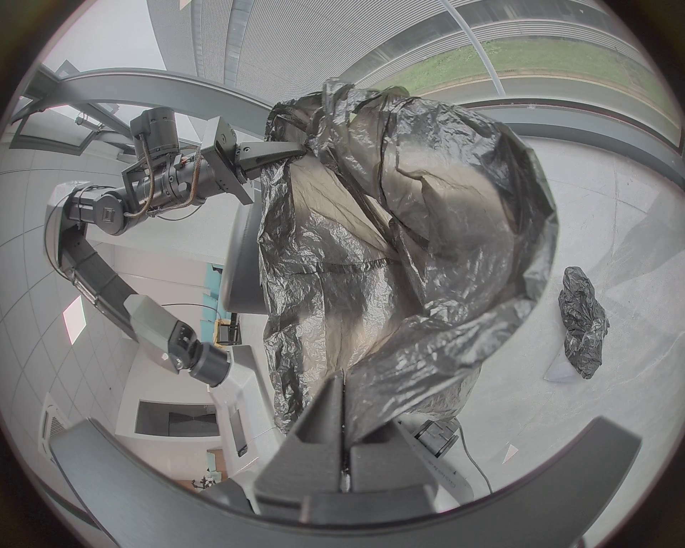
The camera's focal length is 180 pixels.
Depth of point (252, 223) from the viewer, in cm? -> 34.4 centimetres
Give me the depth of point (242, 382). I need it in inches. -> 12.7 inches
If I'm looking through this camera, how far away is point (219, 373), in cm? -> 32.0 centimetres
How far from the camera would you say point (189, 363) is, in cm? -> 28.3 centimetres
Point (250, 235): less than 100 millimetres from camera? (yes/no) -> no
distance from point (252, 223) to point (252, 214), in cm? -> 1.9 centimetres
